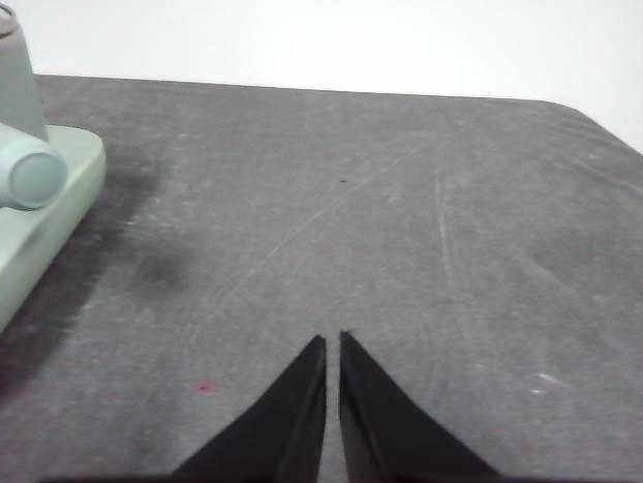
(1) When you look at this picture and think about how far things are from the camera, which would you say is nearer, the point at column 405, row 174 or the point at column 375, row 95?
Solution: point at column 405, row 174
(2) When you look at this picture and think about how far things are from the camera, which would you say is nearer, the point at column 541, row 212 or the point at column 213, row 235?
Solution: point at column 213, row 235
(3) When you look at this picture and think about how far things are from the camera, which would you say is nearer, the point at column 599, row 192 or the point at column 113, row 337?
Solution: point at column 113, row 337
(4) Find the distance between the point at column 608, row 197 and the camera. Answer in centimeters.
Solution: 46.4
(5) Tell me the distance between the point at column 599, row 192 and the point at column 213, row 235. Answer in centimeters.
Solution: 38.3
